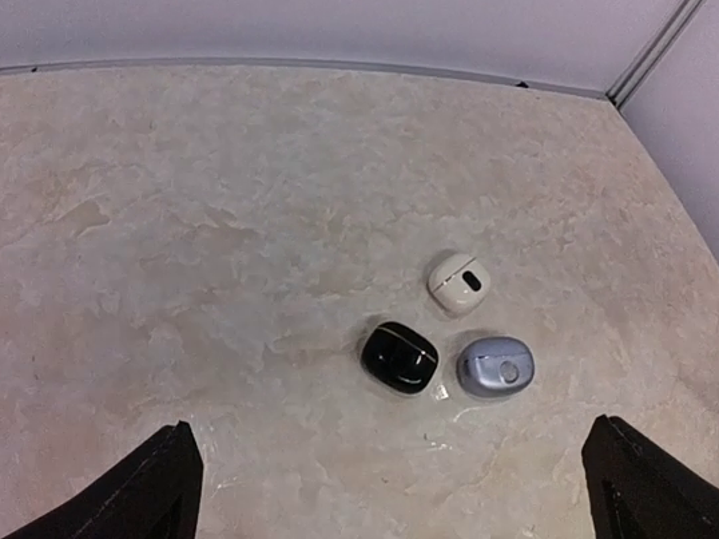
Prompt: How far is it, along the gripper's heading, from the fingertips to the small black case located at <397, 356>? A rough figure will do.
Response: about 0.18 metres

